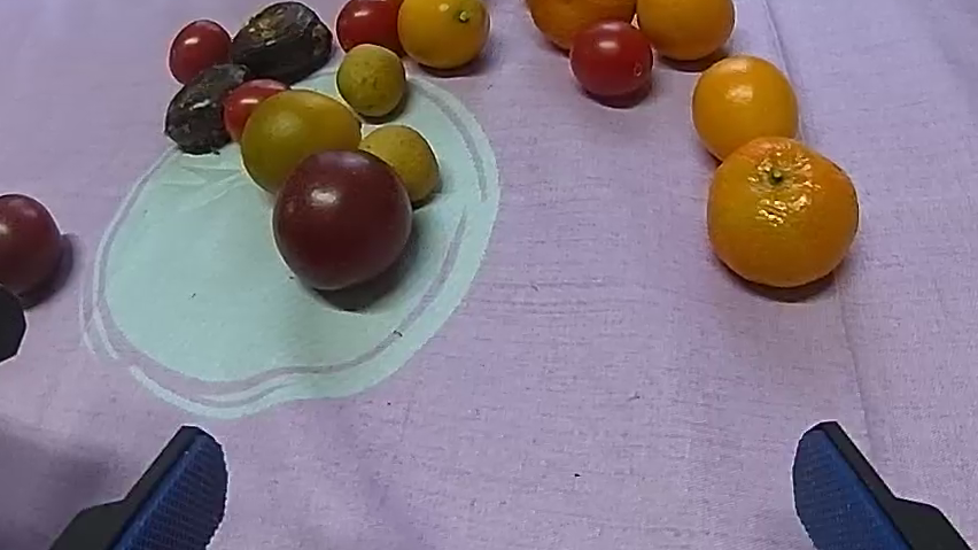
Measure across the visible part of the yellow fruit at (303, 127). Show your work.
Real size: about 4.0 cm
Endpoints: (242, 159), (344, 106)
Size in the image = sqrt((344 - 242)^2 + (159 - 106)^2) = 115 px
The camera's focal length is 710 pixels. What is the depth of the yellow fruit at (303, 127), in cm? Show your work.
Depth = focal length * real size / size in the image = 710 * 4.0 / 115 = 24.7 cm
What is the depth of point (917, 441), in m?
0.149
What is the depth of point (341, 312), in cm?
20.5
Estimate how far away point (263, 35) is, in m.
0.287
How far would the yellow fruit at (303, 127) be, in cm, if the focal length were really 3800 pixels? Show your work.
Depth = focal length * real size / size in the image = 3800 * 4.0 / 115 = 132.2 cm
